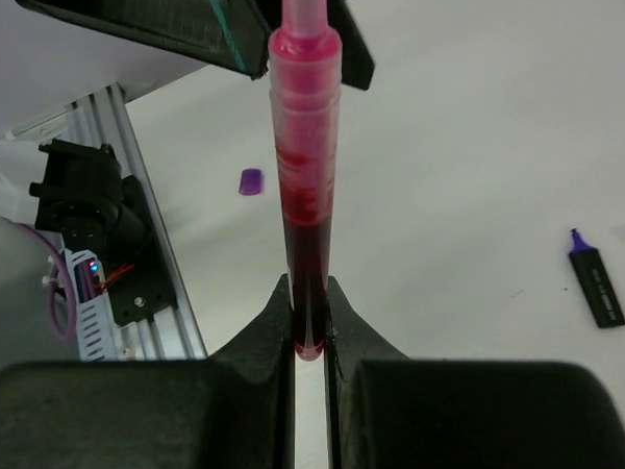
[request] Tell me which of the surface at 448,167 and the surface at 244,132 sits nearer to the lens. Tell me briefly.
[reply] The surface at 448,167, it seems.
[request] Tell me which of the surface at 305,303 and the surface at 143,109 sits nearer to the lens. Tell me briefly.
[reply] The surface at 305,303, it seems.
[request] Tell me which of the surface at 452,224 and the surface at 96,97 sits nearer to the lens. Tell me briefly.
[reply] The surface at 452,224, it seems.
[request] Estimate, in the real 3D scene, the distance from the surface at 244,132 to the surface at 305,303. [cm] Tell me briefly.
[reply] approx 48.7 centimeters
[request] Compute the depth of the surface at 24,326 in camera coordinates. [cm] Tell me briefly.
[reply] 47.6 centimeters, roughly.
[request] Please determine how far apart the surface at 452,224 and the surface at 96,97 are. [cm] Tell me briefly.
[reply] About 58.0 centimeters.
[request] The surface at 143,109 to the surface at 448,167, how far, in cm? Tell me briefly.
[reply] About 45.6 centimeters.
